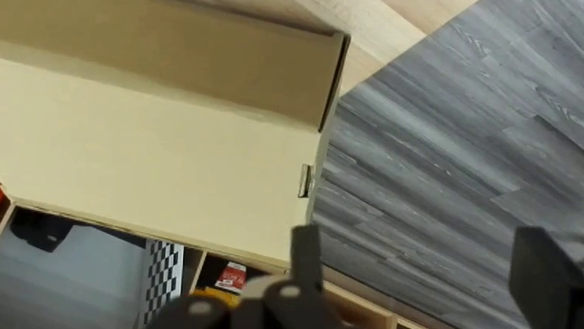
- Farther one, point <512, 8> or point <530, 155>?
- Point <530, 155> sits farther back.
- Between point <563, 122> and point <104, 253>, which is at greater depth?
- I'd go with point <104, 253>.
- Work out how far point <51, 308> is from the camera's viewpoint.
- Approximately 3.4 m.
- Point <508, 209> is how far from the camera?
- 2.2 m, roughly.
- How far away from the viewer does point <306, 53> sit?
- It's about 0.4 m away.
